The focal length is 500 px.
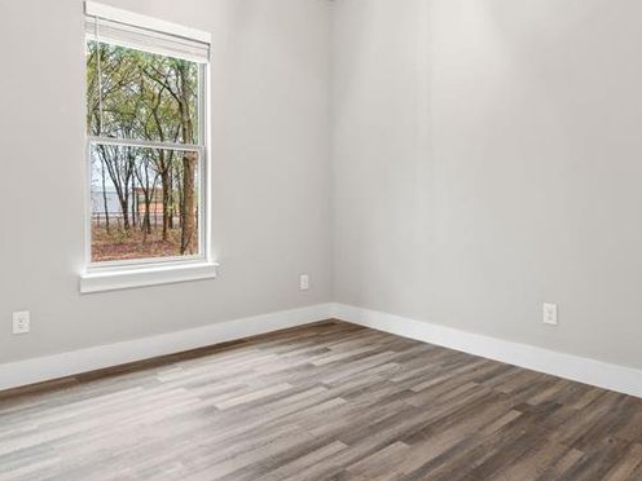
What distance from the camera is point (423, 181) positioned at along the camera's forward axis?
12.1ft

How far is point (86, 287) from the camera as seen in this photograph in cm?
308

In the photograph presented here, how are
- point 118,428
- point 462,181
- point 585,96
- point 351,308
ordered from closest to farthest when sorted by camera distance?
point 118,428 → point 585,96 → point 462,181 → point 351,308

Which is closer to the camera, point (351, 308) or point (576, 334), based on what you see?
point (576, 334)

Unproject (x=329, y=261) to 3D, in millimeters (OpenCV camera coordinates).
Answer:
(83, 176, 4442)

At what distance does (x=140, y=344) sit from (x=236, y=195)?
1.23m

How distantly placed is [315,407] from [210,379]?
2.39ft

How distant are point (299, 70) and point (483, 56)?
60.8 inches

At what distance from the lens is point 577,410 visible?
8.19 feet

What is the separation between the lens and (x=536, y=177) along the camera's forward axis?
3.03m

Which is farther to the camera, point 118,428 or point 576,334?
point 576,334

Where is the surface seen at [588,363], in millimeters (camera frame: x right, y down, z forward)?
(1513, 689, 2844)

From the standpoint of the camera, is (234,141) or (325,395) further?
(234,141)

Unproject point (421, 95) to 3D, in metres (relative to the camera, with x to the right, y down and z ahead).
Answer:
(0.75, -1.09, 3.66)

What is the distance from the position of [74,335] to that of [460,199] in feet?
8.55

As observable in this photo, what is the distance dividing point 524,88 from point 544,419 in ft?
6.27

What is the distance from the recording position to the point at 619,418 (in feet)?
7.85

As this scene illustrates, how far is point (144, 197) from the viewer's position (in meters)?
3.44

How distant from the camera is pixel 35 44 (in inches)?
112

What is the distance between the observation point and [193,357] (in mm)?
3366

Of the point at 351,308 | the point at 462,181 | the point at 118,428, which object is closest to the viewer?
the point at 118,428

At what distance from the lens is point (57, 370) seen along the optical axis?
299 cm

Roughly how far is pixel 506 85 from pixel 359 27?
151 centimetres
